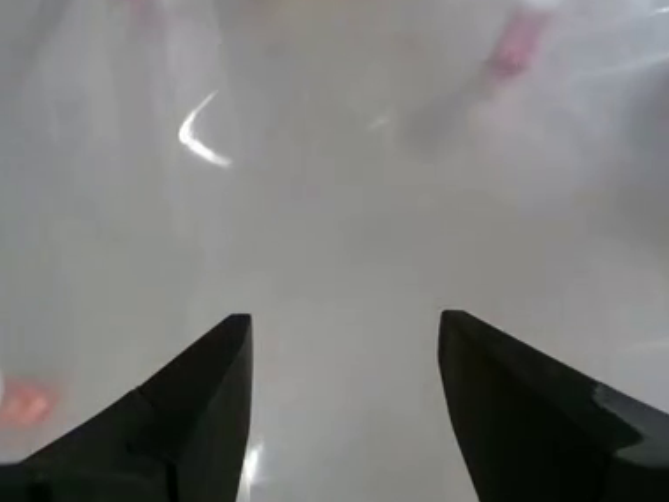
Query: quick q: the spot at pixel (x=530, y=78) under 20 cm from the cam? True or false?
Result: false
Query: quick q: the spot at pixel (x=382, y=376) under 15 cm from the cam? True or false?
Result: false
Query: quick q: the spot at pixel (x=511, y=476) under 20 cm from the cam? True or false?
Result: true
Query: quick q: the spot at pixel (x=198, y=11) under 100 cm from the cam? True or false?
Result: true
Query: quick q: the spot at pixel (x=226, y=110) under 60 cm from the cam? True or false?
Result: true
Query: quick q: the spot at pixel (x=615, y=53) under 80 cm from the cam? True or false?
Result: true
